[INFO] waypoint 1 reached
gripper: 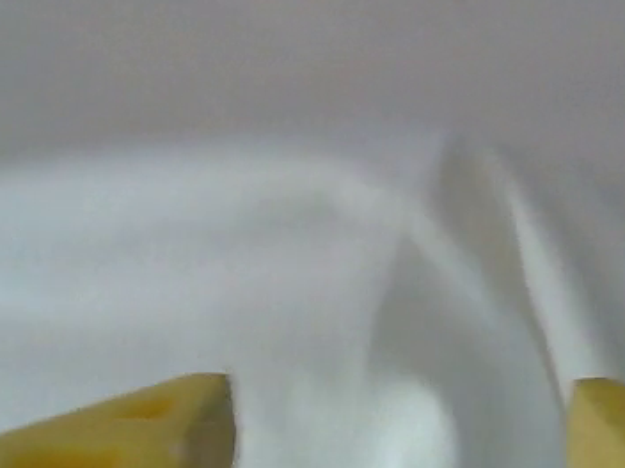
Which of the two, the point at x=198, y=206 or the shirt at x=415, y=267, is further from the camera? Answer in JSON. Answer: {"estimate": "point at x=198, y=206"}
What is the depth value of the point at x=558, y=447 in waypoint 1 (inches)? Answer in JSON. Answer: {"estimate_in": 11.3}
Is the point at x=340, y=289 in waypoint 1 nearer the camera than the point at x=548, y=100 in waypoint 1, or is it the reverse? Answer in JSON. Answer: {"estimate": "point at x=548, y=100 in waypoint 1"}
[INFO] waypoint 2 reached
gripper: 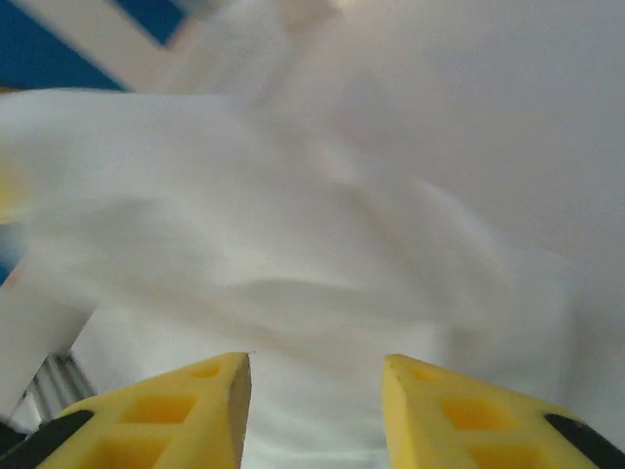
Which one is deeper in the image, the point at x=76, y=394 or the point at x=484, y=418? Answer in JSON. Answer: {"estimate": "point at x=76, y=394"}
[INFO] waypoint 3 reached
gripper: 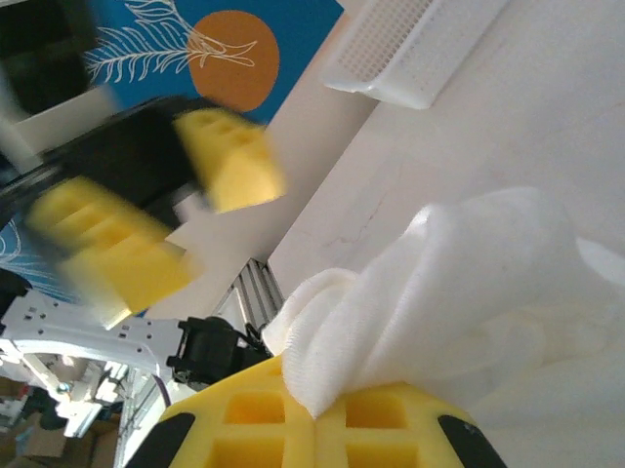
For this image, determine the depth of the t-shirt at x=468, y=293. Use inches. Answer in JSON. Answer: {"estimate_in": 3.1}
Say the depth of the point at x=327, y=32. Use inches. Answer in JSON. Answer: {"estimate_in": 26.6}
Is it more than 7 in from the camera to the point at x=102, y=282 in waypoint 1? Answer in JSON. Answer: {"estimate": true}
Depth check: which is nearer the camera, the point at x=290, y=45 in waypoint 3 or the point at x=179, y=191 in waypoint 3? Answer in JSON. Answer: {"estimate": "point at x=179, y=191 in waypoint 3"}
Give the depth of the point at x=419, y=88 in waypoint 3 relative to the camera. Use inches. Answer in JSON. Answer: {"estimate_in": 20.5}
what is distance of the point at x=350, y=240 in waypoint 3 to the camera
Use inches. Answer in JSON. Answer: {"estimate_in": 21.8}
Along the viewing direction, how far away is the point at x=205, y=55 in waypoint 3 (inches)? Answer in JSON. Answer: {"estimate_in": 24.9}
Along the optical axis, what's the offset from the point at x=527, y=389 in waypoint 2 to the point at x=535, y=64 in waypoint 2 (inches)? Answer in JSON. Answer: {"estimate_in": 5.1}
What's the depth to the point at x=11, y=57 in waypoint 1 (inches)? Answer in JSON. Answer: {"estimate_in": 18.0}
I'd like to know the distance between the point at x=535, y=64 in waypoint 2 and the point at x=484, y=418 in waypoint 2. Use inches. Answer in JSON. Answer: {"estimate_in": 15.4}
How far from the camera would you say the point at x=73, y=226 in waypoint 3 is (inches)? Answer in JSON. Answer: {"estimate_in": 5.4}
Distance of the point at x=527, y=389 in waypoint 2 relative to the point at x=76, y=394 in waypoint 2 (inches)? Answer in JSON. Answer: {"estimate_in": 23.5}
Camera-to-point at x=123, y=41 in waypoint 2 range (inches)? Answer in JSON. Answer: {"estimate_in": 27.7}
